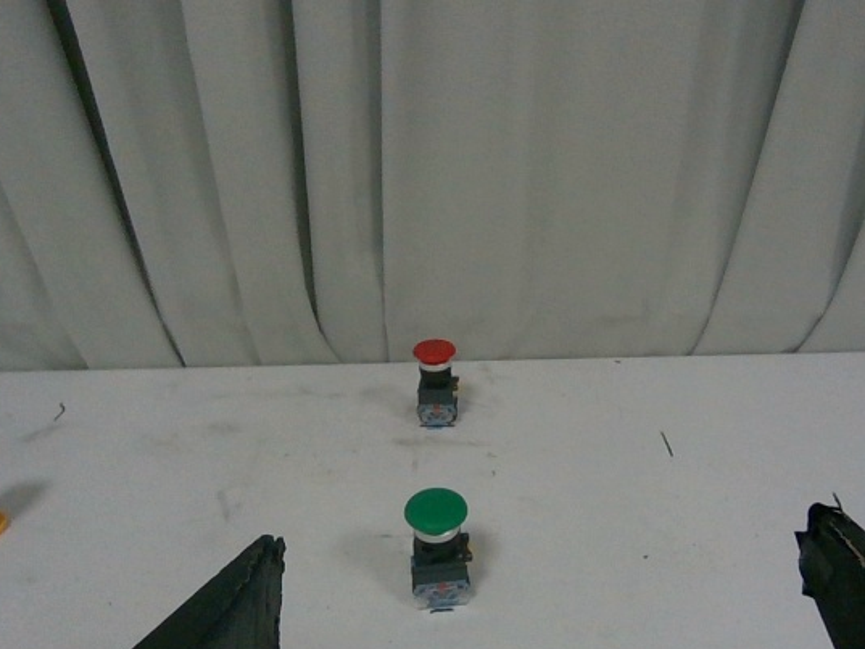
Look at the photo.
How far forward is the green button, measured from the fingertips along where the gripper points?
approx. 22.2 centimeters
Tell me which way, left or right, the TCP should go for the green button.
left
